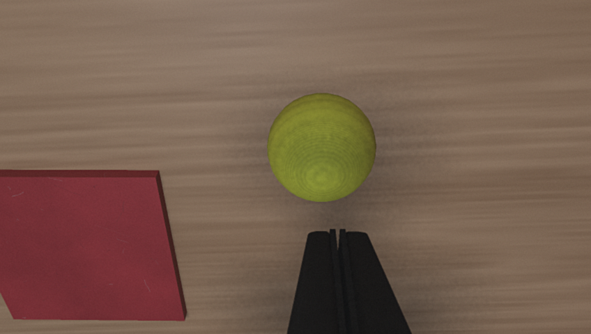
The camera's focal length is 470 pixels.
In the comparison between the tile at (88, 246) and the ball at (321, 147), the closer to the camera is the ball.
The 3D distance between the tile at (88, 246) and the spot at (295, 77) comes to 137mm.
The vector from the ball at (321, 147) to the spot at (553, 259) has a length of 159mm.
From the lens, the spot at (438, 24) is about 179mm away.
